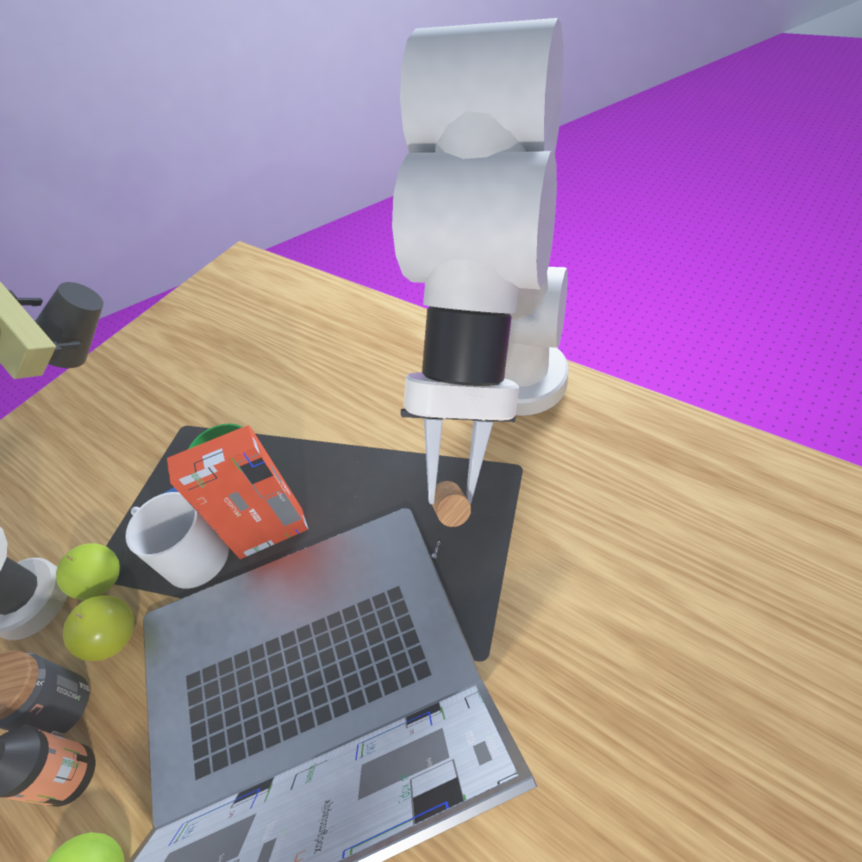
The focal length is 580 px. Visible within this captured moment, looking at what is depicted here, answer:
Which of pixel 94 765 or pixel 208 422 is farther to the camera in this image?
pixel 208 422

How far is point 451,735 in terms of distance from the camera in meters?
0.507

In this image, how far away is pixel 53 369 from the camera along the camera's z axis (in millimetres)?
2559

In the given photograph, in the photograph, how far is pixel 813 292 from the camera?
7.090 ft

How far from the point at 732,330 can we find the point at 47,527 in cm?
214.6

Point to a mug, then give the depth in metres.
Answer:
[167,530], 0.769 metres

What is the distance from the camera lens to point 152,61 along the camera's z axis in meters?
2.201

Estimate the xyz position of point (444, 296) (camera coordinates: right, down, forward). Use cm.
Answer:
(1.0, -10.5, 45.0)

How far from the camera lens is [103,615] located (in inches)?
26.36

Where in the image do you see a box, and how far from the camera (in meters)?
[238,491], 0.669 meters

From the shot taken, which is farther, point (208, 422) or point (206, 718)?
point (208, 422)

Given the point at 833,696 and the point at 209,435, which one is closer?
the point at 833,696

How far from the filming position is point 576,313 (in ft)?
7.489

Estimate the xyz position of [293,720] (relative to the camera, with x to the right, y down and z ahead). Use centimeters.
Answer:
(-14.7, 30.8, 61.5)

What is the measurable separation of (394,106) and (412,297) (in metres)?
1.003

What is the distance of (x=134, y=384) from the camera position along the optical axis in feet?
3.325

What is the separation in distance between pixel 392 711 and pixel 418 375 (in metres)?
0.362

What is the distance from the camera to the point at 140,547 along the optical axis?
2.349ft

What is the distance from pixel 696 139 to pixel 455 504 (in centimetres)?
318.8
